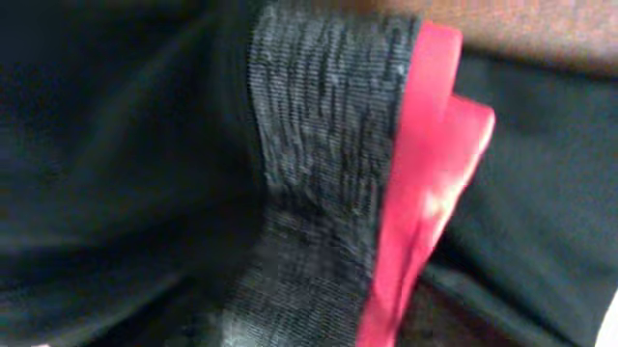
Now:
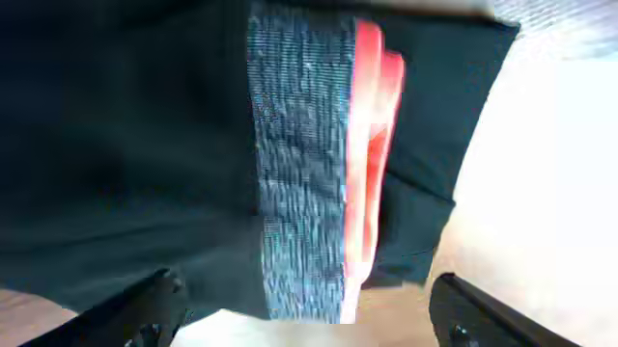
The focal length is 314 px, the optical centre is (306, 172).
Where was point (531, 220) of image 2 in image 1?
out of view
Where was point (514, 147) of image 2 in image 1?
out of view
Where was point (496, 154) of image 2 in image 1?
out of view
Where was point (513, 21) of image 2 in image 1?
out of view
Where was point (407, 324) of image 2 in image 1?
out of view
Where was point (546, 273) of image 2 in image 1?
out of view
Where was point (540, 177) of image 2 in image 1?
out of view
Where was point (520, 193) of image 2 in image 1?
out of view
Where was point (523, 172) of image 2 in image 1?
out of view
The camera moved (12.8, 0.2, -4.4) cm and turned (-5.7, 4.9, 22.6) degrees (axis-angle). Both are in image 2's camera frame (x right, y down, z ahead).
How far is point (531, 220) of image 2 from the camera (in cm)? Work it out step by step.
Match in image 1: out of view, so can't triangulate
Depth by eye ~ 20.2 cm
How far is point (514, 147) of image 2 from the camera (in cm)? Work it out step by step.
Match in image 1: out of view, so can't triangulate
Depth by eye ~ 17.4 cm
